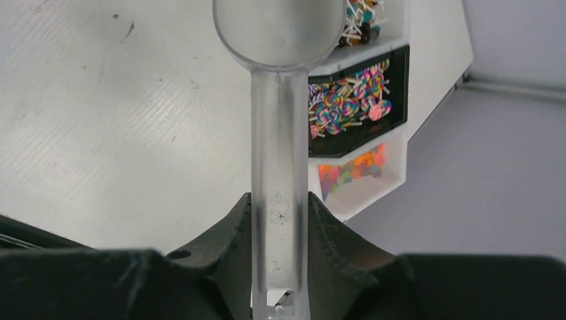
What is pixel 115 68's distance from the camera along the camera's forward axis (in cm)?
30.4

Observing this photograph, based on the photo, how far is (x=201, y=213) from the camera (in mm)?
419

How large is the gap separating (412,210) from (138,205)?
1.671ft

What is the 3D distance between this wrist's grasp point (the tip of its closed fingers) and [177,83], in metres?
0.254

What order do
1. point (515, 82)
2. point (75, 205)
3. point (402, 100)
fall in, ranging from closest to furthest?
point (75, 205) < point (402, 100) < point (515, 82)

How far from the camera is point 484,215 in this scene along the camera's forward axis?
0.512 metres

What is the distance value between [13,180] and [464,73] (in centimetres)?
81.5

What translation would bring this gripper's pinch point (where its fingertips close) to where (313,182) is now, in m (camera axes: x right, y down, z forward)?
(0.048, 0.013, 0.304)

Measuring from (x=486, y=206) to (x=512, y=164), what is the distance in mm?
95

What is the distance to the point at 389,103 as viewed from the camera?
0.451m

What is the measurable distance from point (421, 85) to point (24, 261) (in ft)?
2.074

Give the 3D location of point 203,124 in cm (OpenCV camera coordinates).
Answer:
(-10.4, -5.0, 37.4)

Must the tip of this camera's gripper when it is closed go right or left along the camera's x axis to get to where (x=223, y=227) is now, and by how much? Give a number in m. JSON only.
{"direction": "left", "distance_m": 0.018}

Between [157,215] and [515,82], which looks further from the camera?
[515,82]

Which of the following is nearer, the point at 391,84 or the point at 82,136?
the point at 82,136

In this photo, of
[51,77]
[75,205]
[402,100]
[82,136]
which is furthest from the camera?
[402,100]

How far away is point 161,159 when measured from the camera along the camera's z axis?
363 millimetres

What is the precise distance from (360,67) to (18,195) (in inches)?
16.30

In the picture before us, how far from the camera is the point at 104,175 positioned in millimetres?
335

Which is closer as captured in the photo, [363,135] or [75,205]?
[75,205]

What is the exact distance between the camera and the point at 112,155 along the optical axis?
0.332m

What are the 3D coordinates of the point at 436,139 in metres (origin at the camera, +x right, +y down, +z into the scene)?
(0.344, -0.052, 0.645)

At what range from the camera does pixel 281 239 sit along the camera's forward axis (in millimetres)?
121

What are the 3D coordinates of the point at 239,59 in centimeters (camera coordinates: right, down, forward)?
(-1.9, -4.3, 12.1)

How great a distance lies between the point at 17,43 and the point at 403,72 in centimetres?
44.2

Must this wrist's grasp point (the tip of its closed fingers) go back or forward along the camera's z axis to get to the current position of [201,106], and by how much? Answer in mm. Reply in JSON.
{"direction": "forward", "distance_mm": 215}

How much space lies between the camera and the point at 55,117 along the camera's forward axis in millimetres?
292
